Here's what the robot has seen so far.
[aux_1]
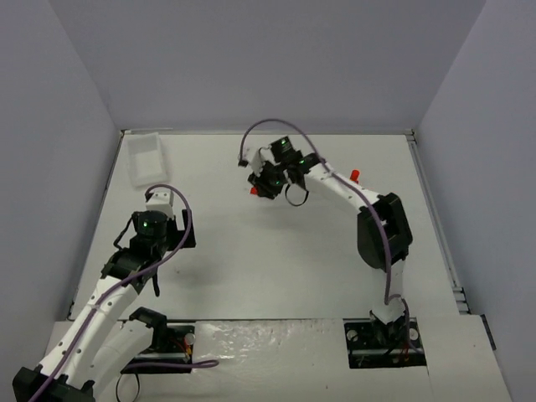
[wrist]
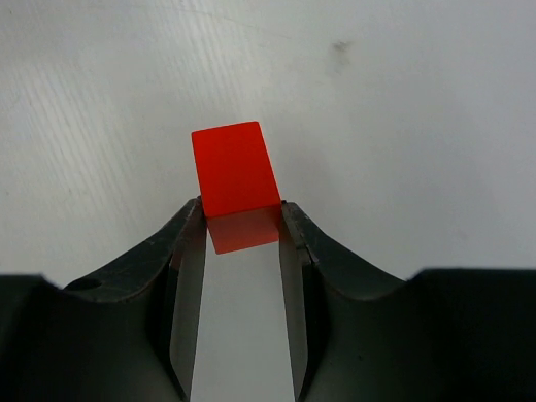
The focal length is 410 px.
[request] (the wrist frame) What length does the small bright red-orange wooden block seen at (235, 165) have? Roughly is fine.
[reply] 46 mm
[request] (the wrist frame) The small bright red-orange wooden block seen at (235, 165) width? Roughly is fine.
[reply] 24 mm
